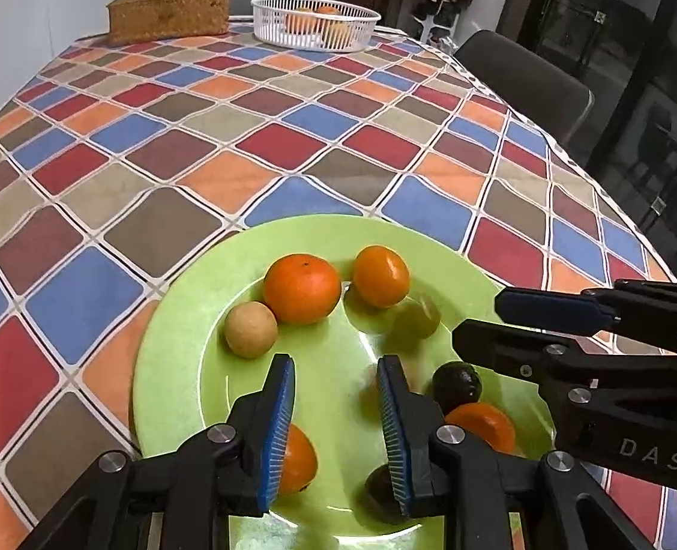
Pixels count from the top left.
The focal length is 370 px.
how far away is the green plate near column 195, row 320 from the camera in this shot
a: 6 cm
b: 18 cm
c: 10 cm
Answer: b
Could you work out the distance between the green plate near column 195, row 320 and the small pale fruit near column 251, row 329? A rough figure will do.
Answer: 3 cm.
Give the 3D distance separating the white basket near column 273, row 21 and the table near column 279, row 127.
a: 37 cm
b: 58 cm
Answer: a
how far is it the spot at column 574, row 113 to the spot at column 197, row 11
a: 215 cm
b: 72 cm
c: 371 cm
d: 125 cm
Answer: b
